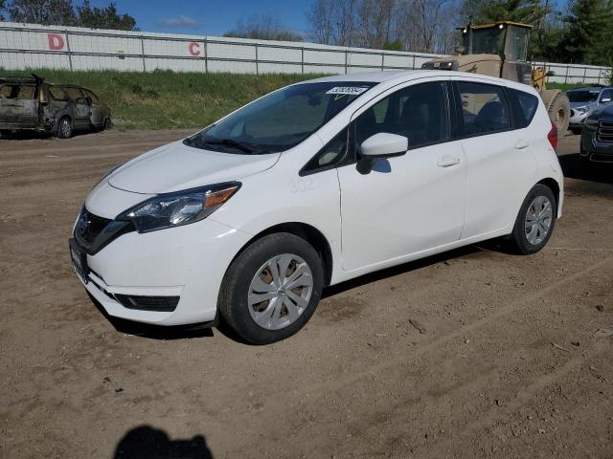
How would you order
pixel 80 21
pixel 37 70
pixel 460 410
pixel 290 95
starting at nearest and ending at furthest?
pixel 460 410
pixel 290 95
pixel 37 70
pixel 80 21

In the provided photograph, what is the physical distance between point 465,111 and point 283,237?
2114mm

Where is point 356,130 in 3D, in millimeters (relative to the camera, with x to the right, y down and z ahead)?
(355, -699, 3840)

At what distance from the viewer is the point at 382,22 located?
63.8 metres

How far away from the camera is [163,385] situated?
3.15 metres

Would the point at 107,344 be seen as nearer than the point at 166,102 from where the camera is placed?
Yes

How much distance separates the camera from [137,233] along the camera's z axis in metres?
3.25

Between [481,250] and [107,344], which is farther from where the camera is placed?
[481,250]

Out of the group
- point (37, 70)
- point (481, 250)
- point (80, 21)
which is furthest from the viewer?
point (80, 21)

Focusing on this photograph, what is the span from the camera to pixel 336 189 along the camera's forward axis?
3.64 metres

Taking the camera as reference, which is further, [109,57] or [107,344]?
[109,57]

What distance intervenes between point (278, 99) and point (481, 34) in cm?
1236

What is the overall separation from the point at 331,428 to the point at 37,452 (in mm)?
1424

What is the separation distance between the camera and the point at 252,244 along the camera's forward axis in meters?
3.36

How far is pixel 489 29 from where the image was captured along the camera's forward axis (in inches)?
590

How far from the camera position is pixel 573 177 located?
9.62 metres

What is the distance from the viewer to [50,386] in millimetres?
3125

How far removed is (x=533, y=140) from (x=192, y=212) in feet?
11.1

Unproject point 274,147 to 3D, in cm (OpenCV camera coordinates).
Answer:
(-22, -57, 376)

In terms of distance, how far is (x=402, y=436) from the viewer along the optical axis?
2.73 m

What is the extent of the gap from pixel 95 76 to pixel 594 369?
26.9 meters

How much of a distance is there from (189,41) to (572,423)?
30964 mm

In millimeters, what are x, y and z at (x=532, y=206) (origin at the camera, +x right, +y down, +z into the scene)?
(2114, -220, 5102)
